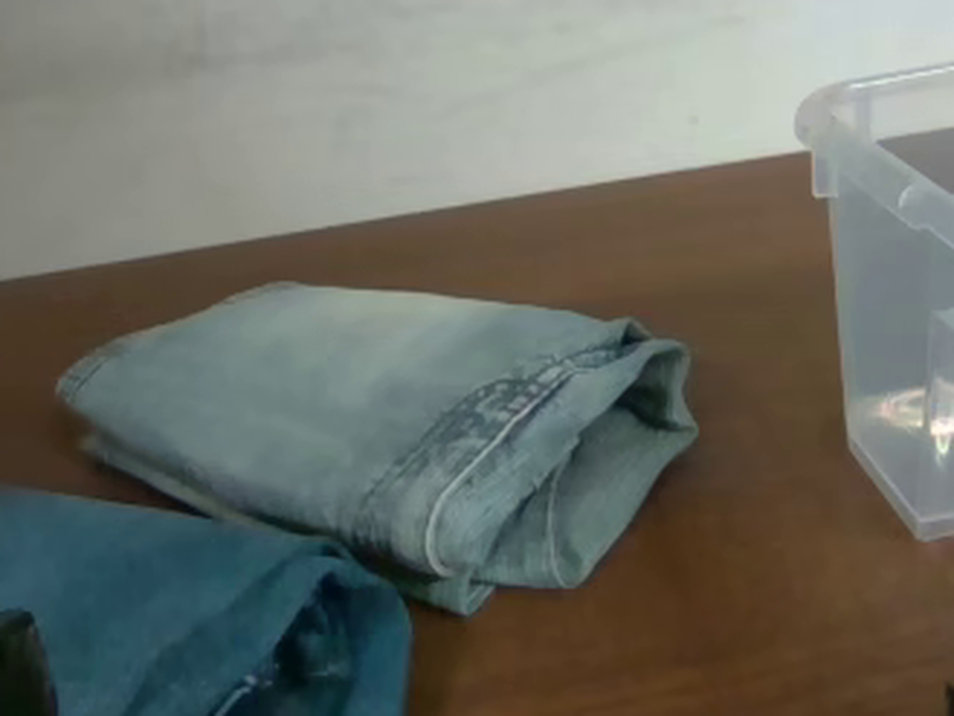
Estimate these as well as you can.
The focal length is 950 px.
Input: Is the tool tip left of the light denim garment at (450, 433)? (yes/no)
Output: No.
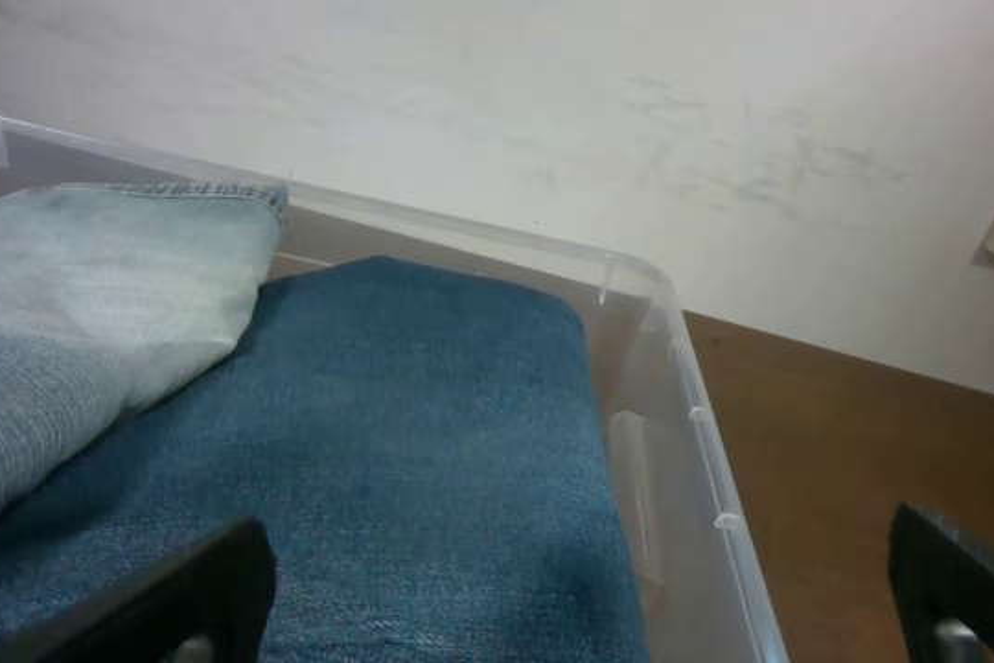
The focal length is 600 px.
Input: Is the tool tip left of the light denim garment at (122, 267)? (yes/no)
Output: No.
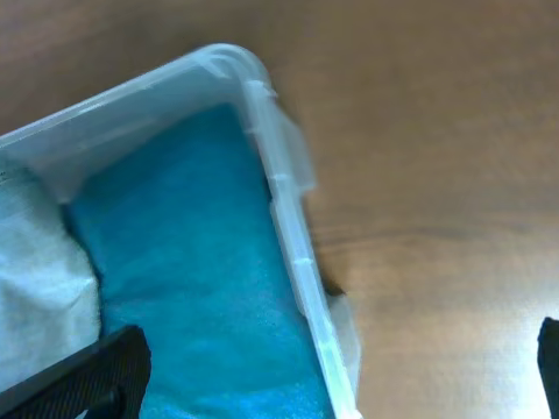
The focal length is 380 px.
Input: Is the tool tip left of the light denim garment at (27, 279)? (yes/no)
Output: No.
